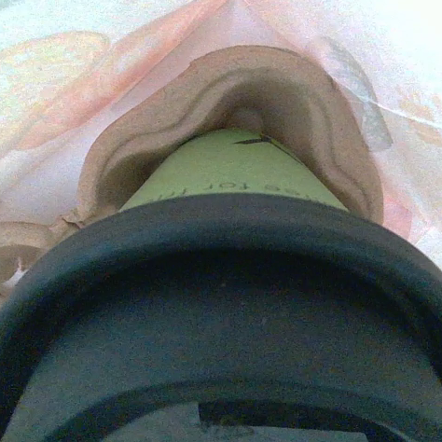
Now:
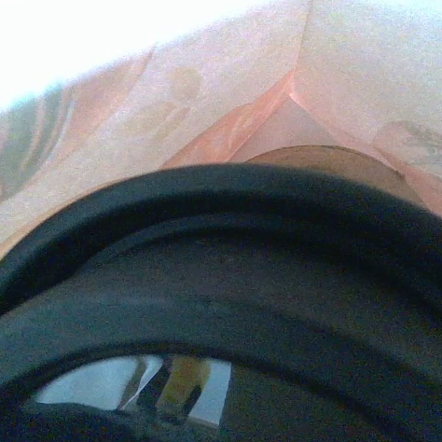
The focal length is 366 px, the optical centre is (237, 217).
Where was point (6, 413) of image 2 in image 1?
on the gripper
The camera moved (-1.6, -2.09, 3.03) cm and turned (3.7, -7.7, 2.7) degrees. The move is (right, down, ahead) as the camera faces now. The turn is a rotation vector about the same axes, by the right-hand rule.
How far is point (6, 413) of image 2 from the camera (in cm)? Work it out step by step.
In image 1: it moves with the camera, so can't triangulate
Estimated depth: about 5.8 cm
